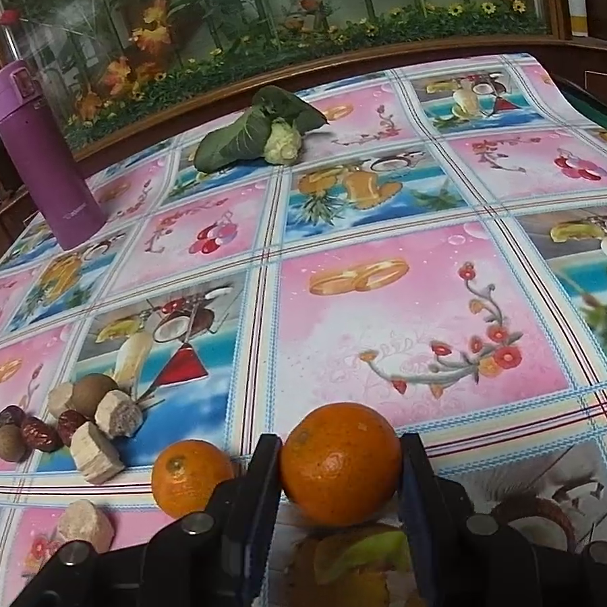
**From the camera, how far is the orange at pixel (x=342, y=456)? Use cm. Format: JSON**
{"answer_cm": 9.9}

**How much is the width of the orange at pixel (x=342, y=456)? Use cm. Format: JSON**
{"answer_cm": 3.3}

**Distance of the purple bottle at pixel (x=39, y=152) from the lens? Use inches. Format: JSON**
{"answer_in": 12.2}

